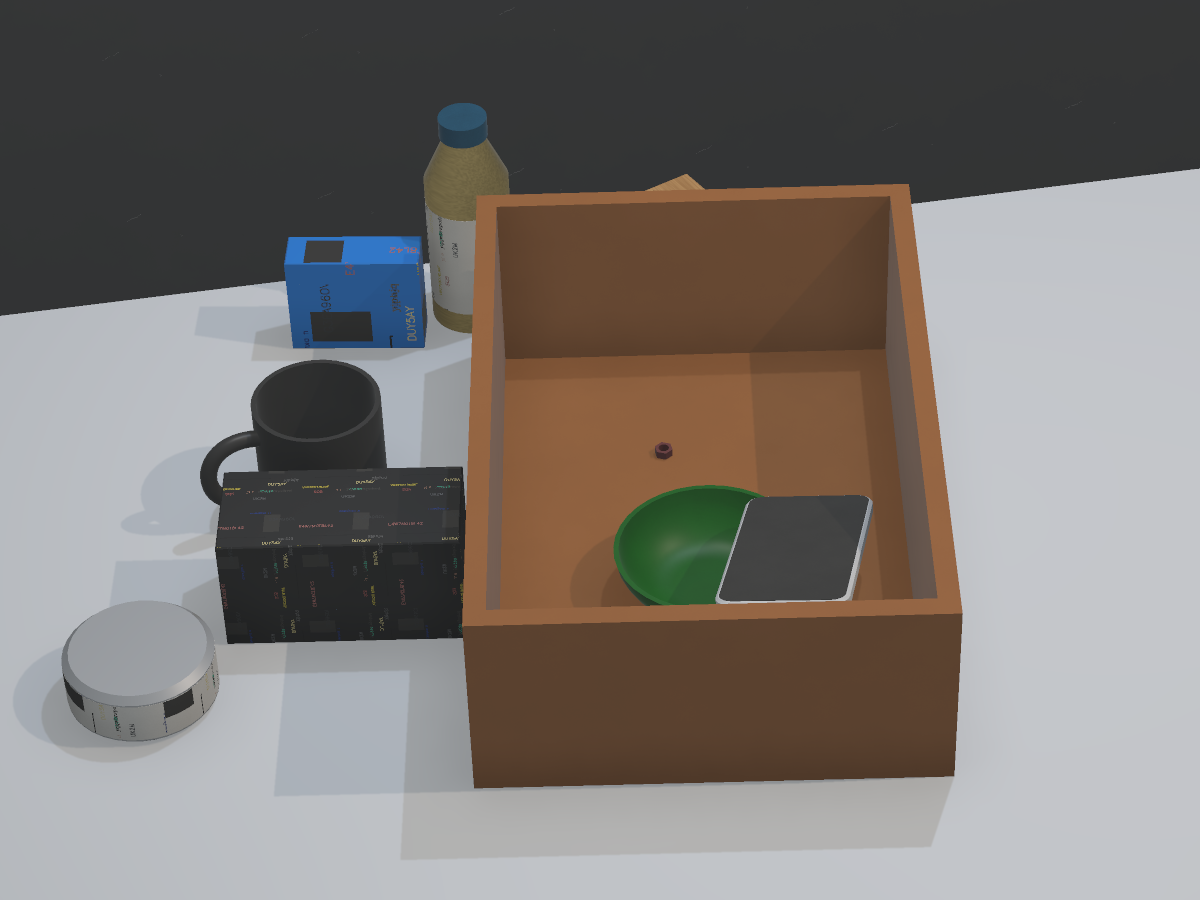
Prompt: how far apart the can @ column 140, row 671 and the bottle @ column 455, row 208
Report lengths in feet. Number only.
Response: 1.3

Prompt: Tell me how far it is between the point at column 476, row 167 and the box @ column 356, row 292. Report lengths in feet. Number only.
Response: 0.4

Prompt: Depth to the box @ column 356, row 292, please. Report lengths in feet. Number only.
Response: 7.2

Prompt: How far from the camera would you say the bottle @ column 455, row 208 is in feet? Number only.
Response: 7.1

